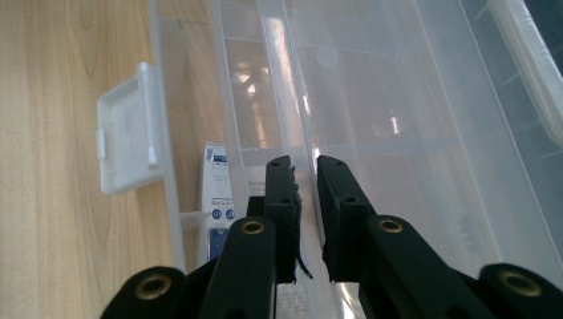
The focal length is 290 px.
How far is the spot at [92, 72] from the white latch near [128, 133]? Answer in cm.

10.9

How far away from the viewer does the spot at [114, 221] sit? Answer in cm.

22.1

